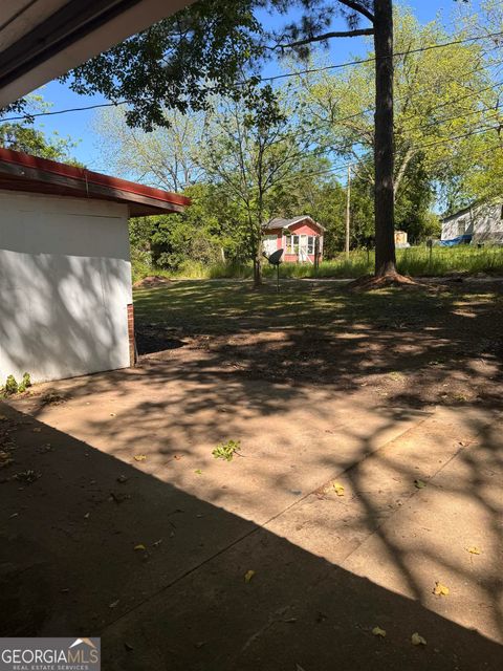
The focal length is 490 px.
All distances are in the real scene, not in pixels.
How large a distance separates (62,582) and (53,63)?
2.40 meters

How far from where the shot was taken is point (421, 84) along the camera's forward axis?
3244cm

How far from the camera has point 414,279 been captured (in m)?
15.7

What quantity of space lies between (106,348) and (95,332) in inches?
11.4

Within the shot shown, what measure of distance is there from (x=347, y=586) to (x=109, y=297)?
5.37 m

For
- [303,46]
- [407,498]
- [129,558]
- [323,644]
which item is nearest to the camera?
[323,644]

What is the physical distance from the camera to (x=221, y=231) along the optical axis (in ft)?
88.8

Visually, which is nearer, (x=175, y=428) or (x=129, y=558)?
(x=129, y=558)

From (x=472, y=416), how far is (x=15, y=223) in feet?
17.2

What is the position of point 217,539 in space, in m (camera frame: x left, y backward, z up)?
(0.19, -2.66, -1.12)

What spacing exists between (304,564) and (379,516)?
63 cm

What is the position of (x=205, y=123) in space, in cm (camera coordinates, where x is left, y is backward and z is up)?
(178, -1905, 830)

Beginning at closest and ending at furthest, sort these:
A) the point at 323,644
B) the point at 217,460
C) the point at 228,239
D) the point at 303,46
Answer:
the point at 323,644 → the point at 217,460 → the point at 303,46 → the point at 228,239

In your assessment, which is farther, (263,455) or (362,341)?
(362,341)

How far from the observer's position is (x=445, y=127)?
32.0 m

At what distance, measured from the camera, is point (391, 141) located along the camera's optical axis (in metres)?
14.2

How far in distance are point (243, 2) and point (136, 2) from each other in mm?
8130

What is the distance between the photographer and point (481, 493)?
3031mm

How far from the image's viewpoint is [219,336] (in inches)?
371

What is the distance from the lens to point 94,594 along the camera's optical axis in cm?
225

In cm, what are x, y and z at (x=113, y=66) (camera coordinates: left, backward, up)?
(259, -915, 505)

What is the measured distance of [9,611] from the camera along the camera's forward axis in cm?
216

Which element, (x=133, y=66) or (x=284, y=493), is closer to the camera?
(x=284, y=493)
